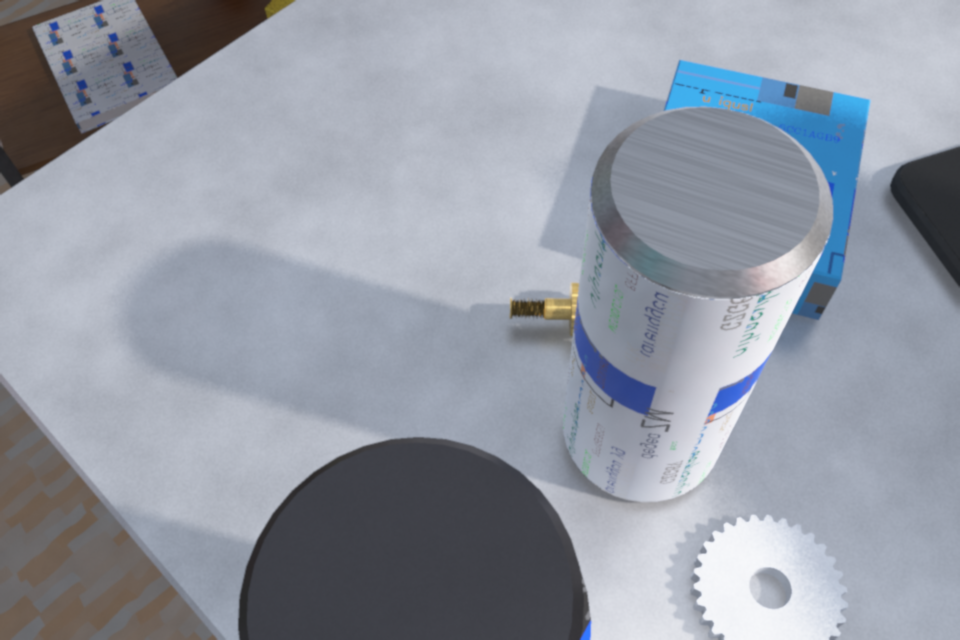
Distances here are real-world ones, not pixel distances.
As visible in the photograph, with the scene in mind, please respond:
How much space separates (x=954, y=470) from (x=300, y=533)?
0.238 meters

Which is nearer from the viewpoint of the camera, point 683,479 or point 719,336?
point 719,336

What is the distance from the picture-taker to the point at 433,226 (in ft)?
1.199

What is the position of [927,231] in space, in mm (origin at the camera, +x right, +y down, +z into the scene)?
(168, -33, 351)

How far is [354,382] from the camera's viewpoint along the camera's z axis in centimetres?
33.2

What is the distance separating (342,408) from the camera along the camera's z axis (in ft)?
1.072

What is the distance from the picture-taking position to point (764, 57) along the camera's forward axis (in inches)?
16.01

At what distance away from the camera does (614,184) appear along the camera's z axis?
0.670ft

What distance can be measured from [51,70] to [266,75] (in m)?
0.977

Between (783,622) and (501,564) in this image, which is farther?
(783,622)

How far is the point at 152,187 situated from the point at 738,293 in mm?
268

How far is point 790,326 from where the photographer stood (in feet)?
1.110

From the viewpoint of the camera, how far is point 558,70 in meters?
0.406

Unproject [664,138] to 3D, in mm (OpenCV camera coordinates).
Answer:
(42, -41, 210)

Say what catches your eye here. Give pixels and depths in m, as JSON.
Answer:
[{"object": "gear", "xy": [779, 560], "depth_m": 0.288}]

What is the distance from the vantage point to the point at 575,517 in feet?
0.999

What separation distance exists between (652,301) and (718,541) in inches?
4.78

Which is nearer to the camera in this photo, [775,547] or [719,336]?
[719,336]
